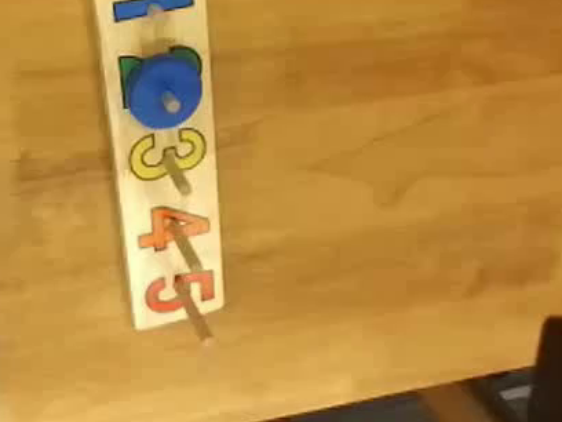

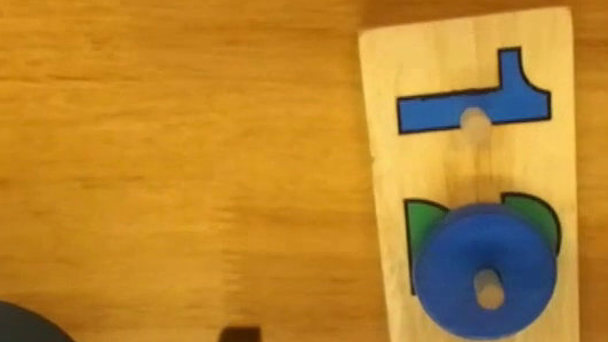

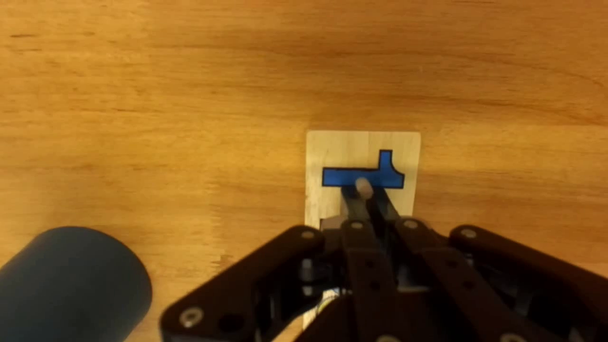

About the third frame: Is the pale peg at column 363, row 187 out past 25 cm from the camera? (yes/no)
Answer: no
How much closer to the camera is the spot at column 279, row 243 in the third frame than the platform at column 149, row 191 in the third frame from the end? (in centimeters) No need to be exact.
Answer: 42
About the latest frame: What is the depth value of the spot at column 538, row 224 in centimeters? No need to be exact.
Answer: 19
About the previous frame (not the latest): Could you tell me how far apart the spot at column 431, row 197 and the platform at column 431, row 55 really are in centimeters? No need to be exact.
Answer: 4
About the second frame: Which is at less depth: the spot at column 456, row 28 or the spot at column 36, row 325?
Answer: spot at column 456, row 28
